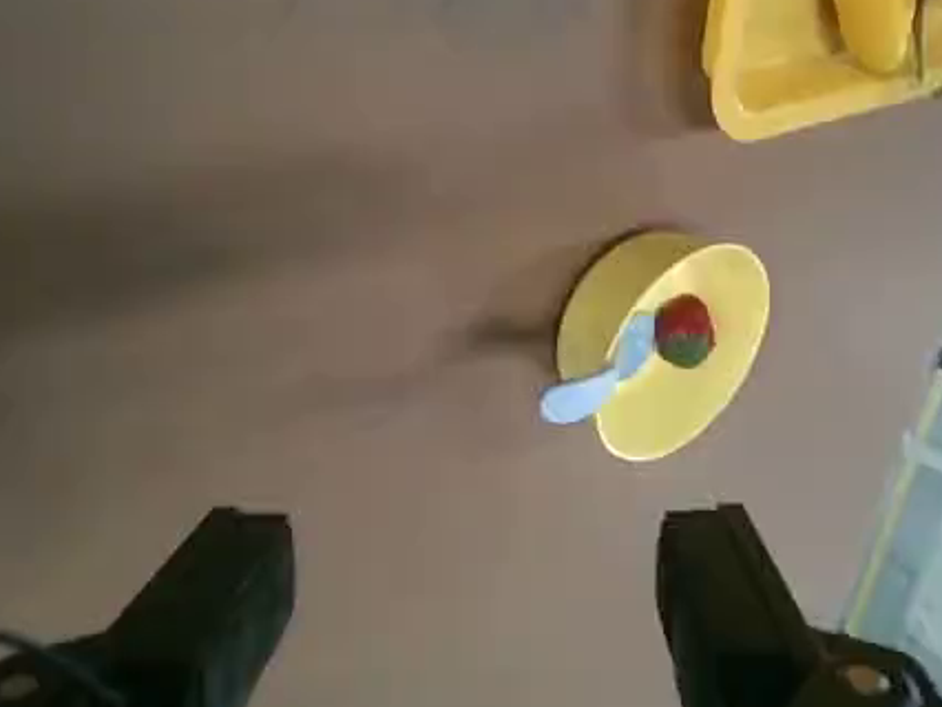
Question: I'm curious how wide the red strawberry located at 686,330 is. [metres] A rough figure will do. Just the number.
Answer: 0.03

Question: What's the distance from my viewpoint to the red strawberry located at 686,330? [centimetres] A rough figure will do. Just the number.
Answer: 44

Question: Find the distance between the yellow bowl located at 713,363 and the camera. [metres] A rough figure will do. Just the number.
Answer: 0.46

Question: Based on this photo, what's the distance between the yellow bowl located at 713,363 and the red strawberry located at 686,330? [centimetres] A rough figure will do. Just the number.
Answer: 3

